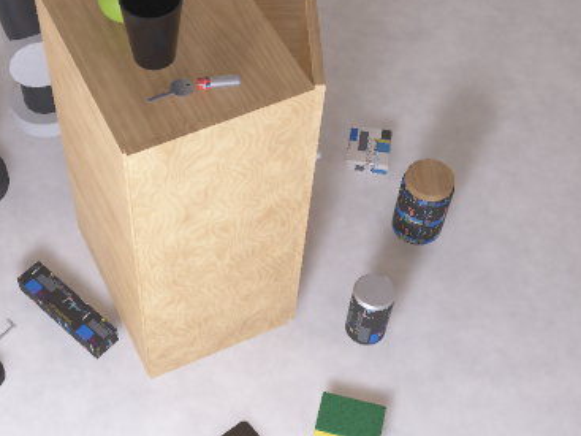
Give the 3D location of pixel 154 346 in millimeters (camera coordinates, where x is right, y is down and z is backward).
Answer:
(-206, 195, -1525)

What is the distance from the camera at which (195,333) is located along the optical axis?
5.106 ft

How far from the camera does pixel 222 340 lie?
161.7cm

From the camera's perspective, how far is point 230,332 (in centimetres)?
160.8

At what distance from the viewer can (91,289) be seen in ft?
5.56

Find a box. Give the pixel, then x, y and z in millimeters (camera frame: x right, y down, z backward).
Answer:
[368,149], at (140, -123, -1873)

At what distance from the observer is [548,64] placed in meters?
2.06

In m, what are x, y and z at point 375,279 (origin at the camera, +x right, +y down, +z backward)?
(0.132, 0.097, -1.598)

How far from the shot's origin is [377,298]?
157.8 cm

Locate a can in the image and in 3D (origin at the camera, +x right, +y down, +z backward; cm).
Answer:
(369, 309), at (12.1, 14.1, -157.2)

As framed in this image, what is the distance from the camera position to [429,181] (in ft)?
5.55

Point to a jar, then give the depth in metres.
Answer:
(423, 202), 1.688 metres

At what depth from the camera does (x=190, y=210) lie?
1.29 meters
